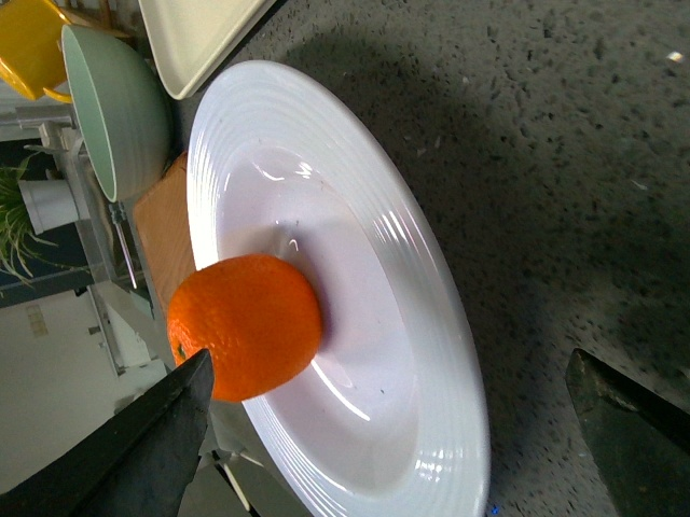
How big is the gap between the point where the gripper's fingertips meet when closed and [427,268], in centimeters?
2.5

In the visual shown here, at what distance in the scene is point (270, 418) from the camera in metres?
0.250

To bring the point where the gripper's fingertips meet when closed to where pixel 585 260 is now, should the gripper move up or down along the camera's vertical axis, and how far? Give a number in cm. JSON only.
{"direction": "up", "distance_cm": 2.3}

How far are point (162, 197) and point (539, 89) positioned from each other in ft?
1.184

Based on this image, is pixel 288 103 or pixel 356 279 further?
pixel 356 279

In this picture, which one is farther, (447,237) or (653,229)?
(447,237)

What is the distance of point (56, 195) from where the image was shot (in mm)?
1409

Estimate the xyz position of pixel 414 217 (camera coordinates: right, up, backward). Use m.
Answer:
(0.016, 0.011, -0.102)

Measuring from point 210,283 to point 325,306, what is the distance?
5.5 cm

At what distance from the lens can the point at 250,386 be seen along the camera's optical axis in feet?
0.629

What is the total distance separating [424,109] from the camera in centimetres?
13.3

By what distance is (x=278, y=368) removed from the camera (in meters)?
0.196

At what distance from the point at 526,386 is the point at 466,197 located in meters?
0.061

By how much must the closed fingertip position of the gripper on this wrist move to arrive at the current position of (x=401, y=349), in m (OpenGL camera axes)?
(0.014, -0.011, -0.068)

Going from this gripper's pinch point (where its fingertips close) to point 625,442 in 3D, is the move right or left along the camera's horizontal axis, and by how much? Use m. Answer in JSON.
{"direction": "right", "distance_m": 0.047}

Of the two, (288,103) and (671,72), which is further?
(288,103)

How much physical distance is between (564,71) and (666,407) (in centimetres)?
7.3

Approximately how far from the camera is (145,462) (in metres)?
0.072

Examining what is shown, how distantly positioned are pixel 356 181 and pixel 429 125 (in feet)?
0.112

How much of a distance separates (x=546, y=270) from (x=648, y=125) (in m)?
0.042

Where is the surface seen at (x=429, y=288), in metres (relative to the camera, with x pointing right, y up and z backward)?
(0.021, -0.006, -0.106)

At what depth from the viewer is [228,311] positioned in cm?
18.5

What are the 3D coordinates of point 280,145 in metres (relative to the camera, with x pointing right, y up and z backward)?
(-0.024, 0.044, -0.161)

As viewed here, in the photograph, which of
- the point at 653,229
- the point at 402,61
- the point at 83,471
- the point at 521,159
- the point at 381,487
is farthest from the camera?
the point at 381,487

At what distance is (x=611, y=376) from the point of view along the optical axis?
0.090 m

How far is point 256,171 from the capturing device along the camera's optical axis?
7.70 inches

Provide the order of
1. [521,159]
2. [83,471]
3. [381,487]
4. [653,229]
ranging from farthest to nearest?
[381,487] > [521,159] > [653,229] > [83,471]
